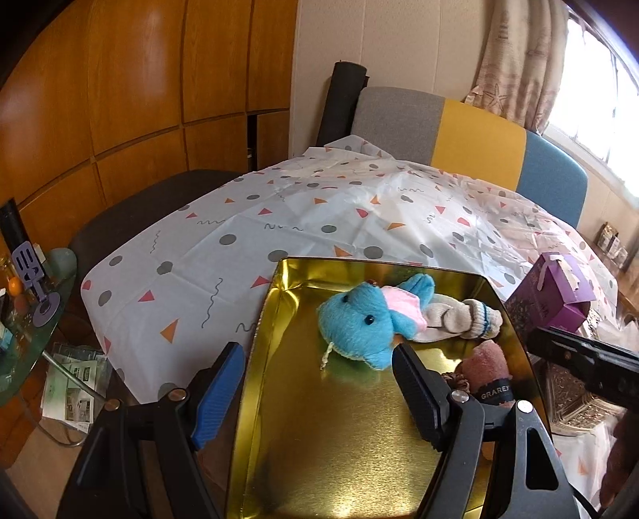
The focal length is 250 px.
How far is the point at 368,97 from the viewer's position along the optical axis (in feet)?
2.773

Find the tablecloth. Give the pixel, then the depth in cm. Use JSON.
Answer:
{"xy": [280, 224], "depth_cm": 42.9}

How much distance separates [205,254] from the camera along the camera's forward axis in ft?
1.182

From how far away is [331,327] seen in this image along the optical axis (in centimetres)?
21.1

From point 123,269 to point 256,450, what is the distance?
1.178ft

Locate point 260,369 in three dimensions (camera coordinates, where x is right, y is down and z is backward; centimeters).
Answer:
(-5.2, 8.3, -20.9)

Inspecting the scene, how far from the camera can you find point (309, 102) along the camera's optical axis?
1154 millimetres

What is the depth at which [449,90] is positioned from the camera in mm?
782

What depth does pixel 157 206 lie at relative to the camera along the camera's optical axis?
0.508 meters

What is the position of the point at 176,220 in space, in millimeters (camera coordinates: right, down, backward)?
(-297, -125, -448)

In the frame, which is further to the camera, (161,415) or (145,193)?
(145,193)

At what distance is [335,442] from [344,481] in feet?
0.121

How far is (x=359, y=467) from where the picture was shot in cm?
15.5

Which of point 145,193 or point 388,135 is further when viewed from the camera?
point 388,135

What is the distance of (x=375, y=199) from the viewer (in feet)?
1.678

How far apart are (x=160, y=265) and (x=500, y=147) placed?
3.723 ft

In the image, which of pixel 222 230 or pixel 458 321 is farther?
pixel 222 230

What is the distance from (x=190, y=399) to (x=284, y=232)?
36.3 cm
